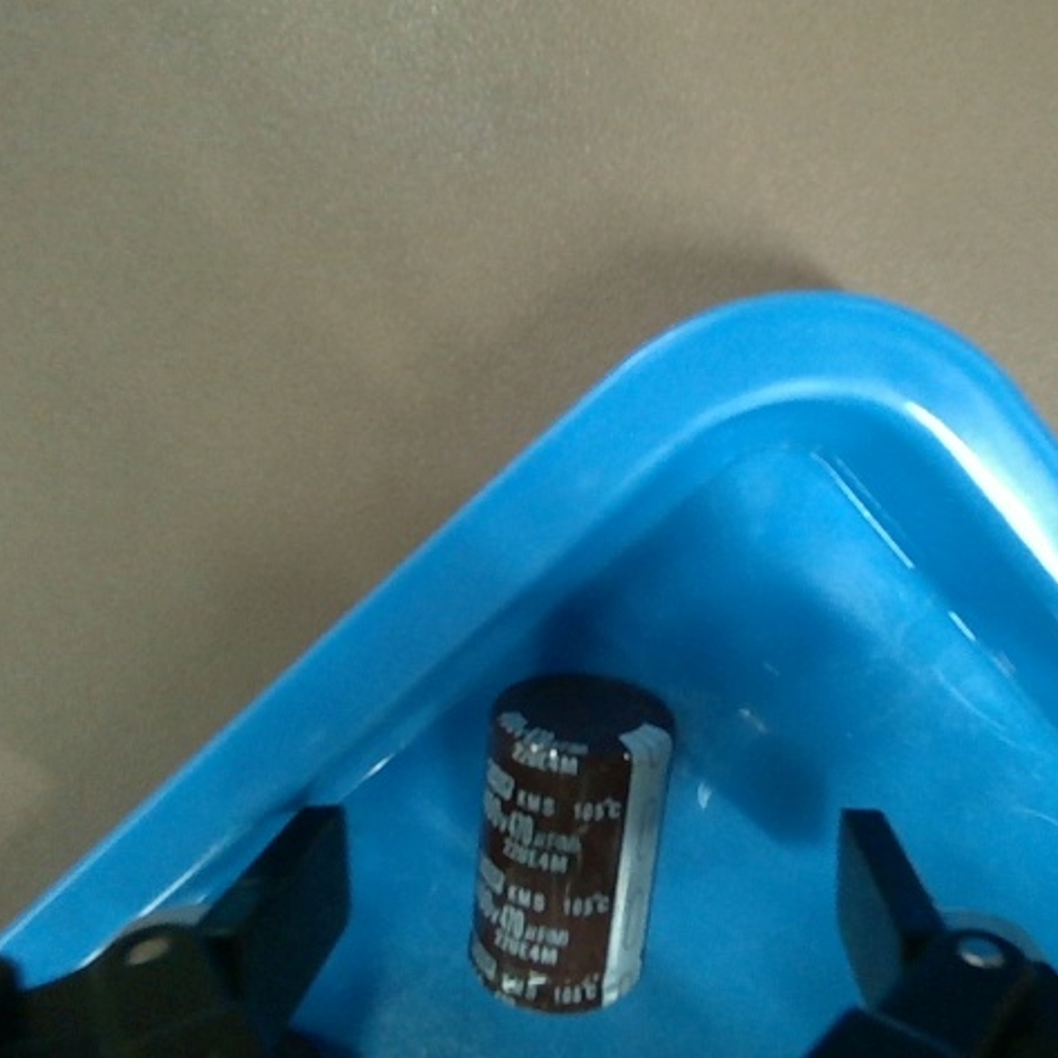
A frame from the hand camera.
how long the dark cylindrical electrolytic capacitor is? Roughly 5.2 cm
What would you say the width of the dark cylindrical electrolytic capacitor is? Roughly 2.7 cm
